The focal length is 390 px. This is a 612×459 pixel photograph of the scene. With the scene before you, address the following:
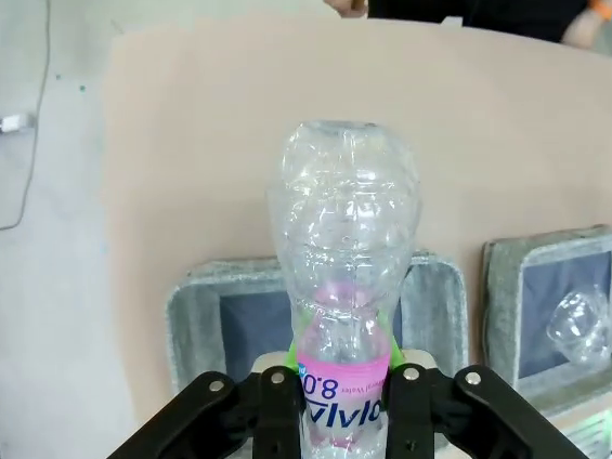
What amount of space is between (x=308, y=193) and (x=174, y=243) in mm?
345

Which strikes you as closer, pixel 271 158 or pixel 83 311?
pixel 271 158

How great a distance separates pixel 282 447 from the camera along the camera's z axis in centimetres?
8.5

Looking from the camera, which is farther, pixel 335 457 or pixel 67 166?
pixel 67 166

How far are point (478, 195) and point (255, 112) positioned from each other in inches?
11.15

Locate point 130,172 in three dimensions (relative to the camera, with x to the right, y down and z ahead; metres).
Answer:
(-0.199, -0.064, 0.414)

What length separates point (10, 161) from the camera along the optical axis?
1.23m

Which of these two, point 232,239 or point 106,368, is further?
point 106,368

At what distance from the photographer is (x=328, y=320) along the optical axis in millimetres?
110

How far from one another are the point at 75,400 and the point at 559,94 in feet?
5.62

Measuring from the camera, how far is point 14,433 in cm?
121.1

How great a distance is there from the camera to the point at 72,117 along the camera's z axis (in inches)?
49.42

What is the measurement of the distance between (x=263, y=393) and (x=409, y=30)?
470mm

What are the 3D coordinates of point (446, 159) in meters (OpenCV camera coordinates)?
(0.168, -0.084, 0.445)

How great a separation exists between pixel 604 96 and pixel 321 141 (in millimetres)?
619

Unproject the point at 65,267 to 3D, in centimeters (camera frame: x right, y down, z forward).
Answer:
(-88.1, 14.0, 125.2)

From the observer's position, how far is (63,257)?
1.25 meters

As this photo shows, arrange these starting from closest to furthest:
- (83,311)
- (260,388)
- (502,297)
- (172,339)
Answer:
1. (260,388)
2. (172,339)
3. (502,297)
4. (83,311)

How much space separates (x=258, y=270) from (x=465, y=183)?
26.9 centimetres

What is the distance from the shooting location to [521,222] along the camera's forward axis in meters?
0.45

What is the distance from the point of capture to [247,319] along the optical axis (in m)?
0.42

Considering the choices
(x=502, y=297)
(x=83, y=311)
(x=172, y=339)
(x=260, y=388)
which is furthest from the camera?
(x=83, y=311)

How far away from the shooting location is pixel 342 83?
0.43 m
